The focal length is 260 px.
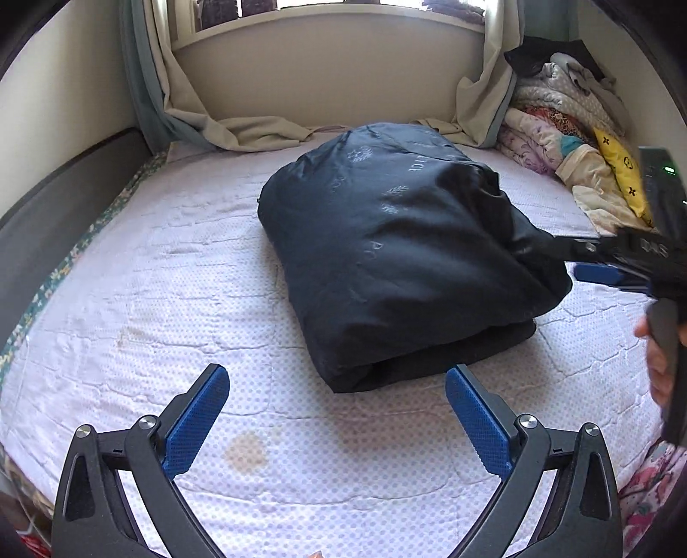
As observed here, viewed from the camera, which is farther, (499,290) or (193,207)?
(193,207)

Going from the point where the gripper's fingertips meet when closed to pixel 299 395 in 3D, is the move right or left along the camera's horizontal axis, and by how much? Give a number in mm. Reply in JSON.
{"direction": "left", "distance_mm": 31}

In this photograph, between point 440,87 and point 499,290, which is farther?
point 440,87

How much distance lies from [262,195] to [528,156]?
809 millimetres

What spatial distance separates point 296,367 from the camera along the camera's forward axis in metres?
0.245

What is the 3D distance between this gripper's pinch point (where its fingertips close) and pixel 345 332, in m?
0.045

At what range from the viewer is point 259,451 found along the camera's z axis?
0.615ft

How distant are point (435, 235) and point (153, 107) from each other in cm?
110.6

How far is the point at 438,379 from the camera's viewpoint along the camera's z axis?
0.743 ft

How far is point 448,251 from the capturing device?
17.4 cm

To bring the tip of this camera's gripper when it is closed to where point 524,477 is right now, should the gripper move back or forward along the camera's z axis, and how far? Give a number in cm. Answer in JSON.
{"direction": "back", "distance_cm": 8.8}

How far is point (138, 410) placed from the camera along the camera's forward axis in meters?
0.203

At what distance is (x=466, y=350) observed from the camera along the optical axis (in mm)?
219

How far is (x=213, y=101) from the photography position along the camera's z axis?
2.387 ft

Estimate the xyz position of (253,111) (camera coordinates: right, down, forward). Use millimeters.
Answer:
(-304, -675, 788)

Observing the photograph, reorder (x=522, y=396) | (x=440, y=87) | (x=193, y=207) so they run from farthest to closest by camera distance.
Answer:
(x=440, y=87)
(x=193, y=207)
(x=522, y=396)

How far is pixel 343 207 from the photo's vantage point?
22.3 centimetres

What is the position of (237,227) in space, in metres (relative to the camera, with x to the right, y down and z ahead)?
(-0.173, -0.116, 0.439)

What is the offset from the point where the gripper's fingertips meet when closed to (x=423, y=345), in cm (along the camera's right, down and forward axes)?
(6.4, 0.4, 5.2)

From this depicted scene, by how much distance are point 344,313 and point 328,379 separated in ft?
0.196

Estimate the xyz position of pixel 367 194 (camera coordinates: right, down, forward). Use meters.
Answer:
(0.027, -0.084, 0.216)

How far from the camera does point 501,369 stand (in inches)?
8.73

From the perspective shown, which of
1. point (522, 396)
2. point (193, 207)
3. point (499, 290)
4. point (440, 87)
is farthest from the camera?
point (440, 87)

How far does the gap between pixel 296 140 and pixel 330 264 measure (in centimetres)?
70.4

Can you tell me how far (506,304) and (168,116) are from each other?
3.307 ft

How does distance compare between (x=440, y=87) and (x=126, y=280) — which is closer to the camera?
(x=126, y=280)

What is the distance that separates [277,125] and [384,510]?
3.180 feet
